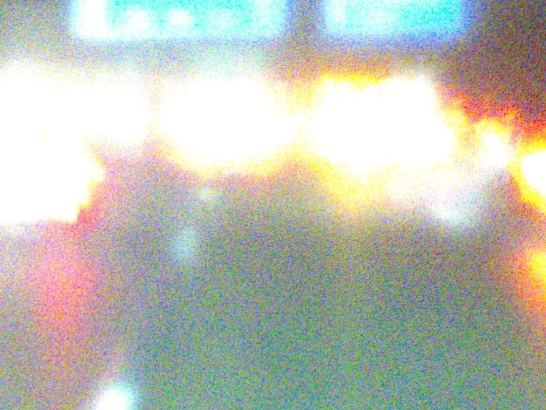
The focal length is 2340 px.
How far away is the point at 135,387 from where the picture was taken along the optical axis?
12334 millimetres

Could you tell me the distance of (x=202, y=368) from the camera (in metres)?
13.5

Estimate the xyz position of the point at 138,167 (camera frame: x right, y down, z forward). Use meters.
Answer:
(-1.40, -0.39, 24.18)

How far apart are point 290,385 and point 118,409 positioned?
4.09 feet

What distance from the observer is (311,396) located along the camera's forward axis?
12222mm

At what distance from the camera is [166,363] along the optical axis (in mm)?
13913

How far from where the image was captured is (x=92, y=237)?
24.4 m

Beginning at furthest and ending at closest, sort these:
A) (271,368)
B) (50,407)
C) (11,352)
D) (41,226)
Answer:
(41,226), (11,352), (271,368), (50,407)

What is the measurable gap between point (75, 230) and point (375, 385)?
38.1 ft

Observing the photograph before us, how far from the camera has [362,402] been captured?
11.9 metres

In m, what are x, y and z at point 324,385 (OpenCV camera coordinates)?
(0.28, 0.98, 12.80)

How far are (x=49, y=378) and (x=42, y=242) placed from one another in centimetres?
1131

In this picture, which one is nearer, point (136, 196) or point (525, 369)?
point (525, 369)

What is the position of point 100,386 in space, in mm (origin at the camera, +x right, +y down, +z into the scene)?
(-933, 974, 12616)

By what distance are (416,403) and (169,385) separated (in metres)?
1.44

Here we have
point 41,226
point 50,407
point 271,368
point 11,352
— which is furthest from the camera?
point 41,226

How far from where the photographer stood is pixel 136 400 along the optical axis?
39.4 feet

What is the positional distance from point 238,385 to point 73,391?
89cm

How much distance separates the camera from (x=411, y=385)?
1267 cm

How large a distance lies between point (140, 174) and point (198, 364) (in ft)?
35.7

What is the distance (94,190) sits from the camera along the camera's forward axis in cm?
2429

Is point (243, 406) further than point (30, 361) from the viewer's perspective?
No

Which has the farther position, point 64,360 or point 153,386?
point 64,360
